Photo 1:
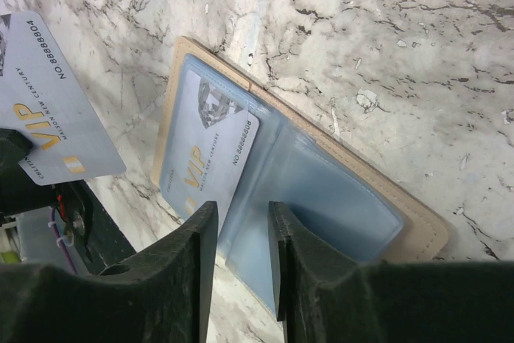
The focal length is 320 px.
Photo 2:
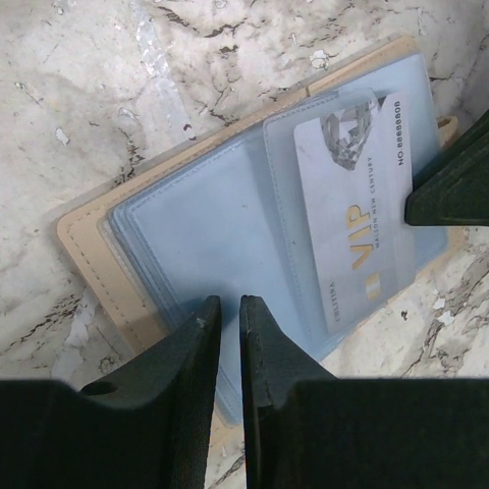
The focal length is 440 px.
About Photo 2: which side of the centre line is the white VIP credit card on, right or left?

right

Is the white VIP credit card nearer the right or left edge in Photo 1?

left

